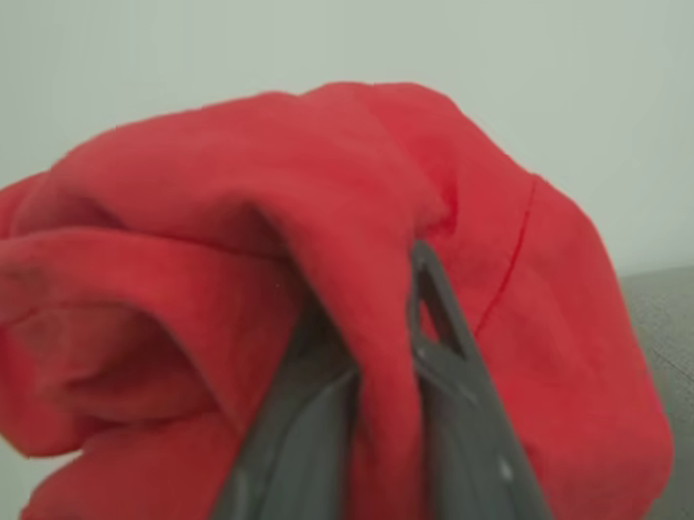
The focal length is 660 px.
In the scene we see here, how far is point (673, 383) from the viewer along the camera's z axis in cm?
55.5

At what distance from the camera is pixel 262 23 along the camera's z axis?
1.689ft

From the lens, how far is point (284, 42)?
1.730ft

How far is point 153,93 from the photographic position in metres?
0.513

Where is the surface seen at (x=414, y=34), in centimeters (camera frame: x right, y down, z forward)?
(6.0, -19.8, 56.0)

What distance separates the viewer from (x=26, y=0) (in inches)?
17.93

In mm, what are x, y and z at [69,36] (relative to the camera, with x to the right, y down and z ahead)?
(-202, -163, 474)

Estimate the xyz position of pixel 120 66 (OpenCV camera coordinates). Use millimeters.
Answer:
(-171, -148, 495)

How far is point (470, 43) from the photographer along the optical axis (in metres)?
0.582

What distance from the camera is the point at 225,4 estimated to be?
499mm

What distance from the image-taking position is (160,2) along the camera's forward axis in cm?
48.4

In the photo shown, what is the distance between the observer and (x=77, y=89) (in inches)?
19.40
